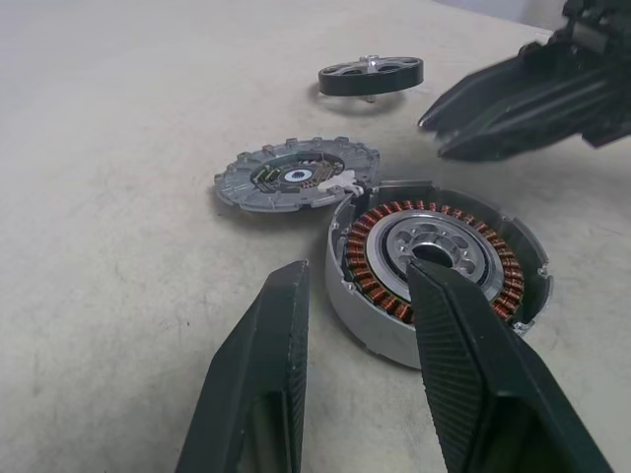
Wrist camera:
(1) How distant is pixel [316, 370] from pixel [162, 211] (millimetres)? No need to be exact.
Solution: 98 mm
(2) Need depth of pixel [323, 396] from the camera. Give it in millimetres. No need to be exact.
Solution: 112 mm
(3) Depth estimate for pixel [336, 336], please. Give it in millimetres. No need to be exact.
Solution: 129 mm
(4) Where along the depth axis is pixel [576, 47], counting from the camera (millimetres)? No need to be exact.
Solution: 147 mm
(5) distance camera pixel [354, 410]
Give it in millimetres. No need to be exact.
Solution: 109 mm
